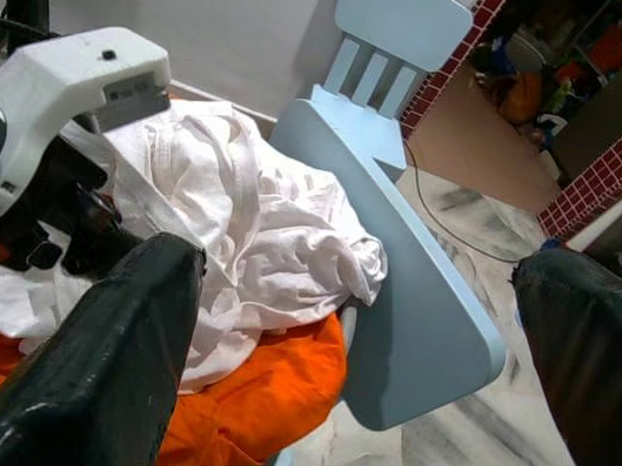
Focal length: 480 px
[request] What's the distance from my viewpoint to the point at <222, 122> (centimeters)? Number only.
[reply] 38.0
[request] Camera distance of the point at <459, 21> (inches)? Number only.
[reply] 49.1
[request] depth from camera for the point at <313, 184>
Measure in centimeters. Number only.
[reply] 45.4
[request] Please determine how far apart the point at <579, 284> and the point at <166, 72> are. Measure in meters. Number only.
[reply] 0.206
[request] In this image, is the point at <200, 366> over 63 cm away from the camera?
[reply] no
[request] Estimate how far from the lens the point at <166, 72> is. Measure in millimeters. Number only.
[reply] 228
